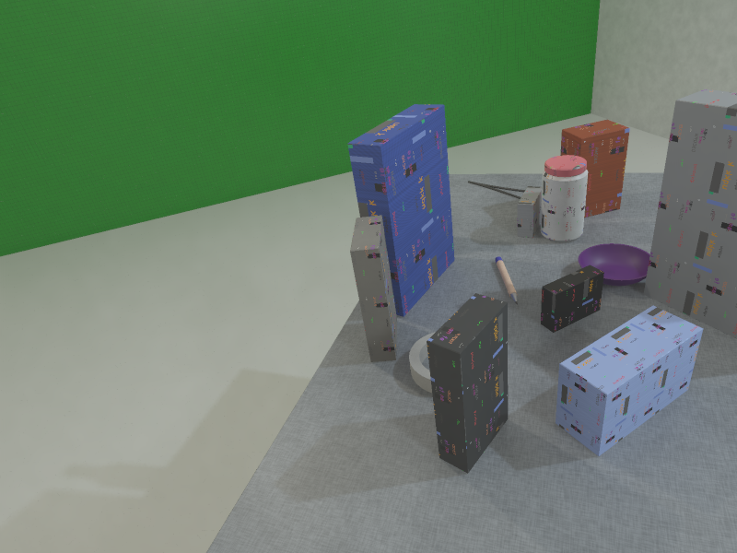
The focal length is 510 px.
Could you estimate how far the box at (375, 288) is from the camera in m? A rough figure will do. Digits only.
=> 0.67
Looking at this photo, what's the depth of the spot at (670, 455) in m? A rough figure will do. Digits only.
=> 0.55
Where along the depth axis is the marker at (506, 278), counting from the camera in m? A rough figure will do. Digits only.
=> 0.85
between the spot at (440, 514) and the bowl at (617, 263) which is further from camera
=> bowl at (617, 263)
Need depth of the jar at (564, 197) from the camera. (Unit: m) A rough figure will do. Digits only.
=> 0.89
